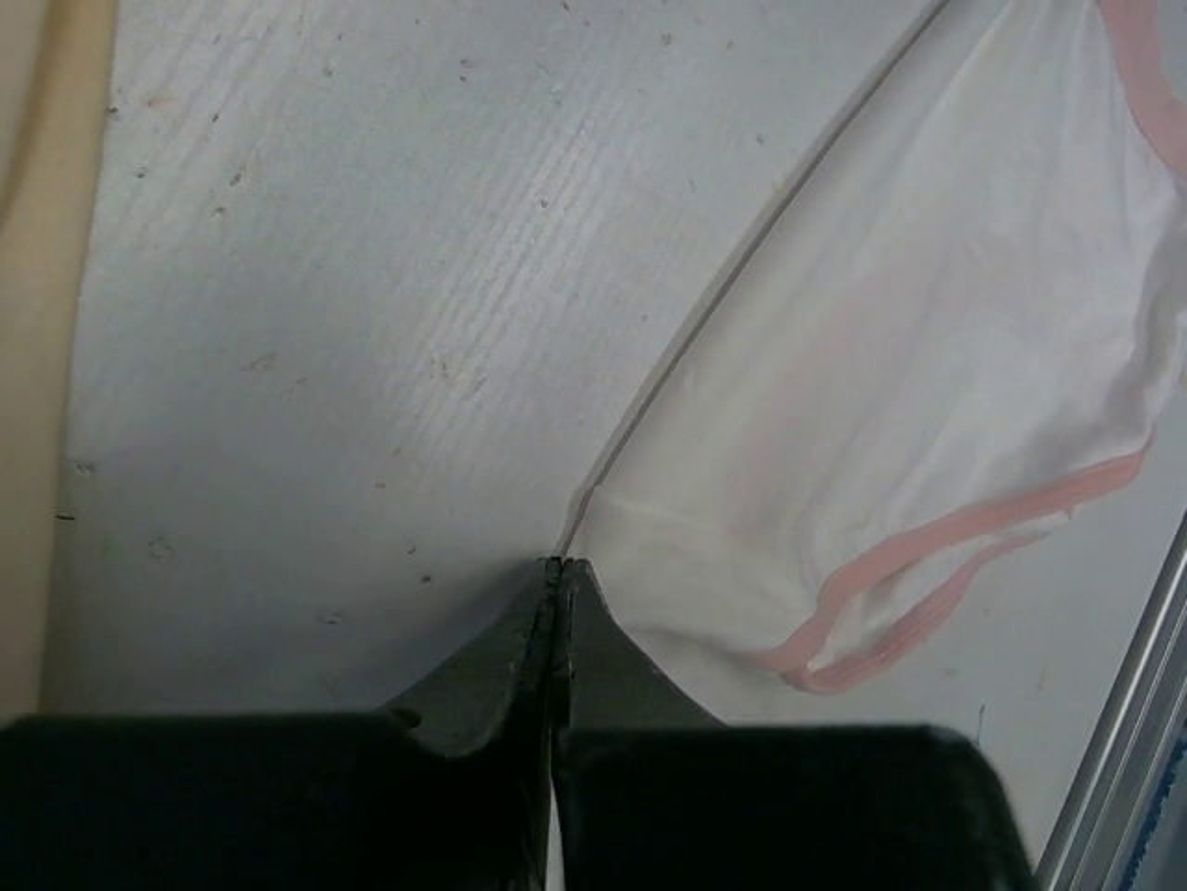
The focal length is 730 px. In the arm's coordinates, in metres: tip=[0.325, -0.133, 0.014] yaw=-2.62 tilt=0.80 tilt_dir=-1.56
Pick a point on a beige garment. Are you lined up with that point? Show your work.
Beige garment: pixel (56, 41)
Where the gripper would land if it went straight down: (557, 565)
Error right in the picture ≈ -0.076 m
Error up in the picture ≈ 0.086 m
Picture right, in the arm's axes = (cos(yaw), sin(yaw)) = (cos(-2.62), sin(-2.62)) = (-0.867, -0.498)
Picture up, in the arm's axes = (-sin(yaw), cos(yaw)) = (0.498, -0.867)
Move = error right * picture right + error up * picture up = -0.076 * (-0.867, -0.498) + 0.086 * (0.498, -0.867) = (0.109, -0.037) m
Target = tip + move = (0.325, -0.133) + (0.109, -0.037) = (0.434, -0.170) m
Distance to move = sqrt(0.109^2 + (-0.037)^2) = 0.115 m
Lined up (within 0.02 m)? 0.115 >= 0.02, so no
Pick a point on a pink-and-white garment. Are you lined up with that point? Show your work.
Pink-and-white garment: pixel (937, 362)
Where the gripper would land if it went straight down: (557, 565)
Error right in the picture ≈ 0.117 m
Error up in the picture ≈ 0.041 m
Picture right, in the arm's axes = (cos(yaw), sin(yaw)) = (cos(-2.62), sin(-2.62)) = (-0.867, -0.498)
Picture up, in the arm's axes = (-sin(yaw), cos(yaw)) = (0.498, -0.867)
Move = error right * picture right + error up * picture up = 0.117 * (-0.867, -0.498) + 0.041 * (0.498, -0.867) = (-0.081, -0.094) m
Target = tip + move = (0.325, -0.133) + (-0.081, -0.094) = (0.244, -0.227) m
Distance to move = sqrt((-0.081)^2 + (-0.094)^2) = 0.124 m
Lined up (within 0.02 m)? 0.124 >= 0.02, so no
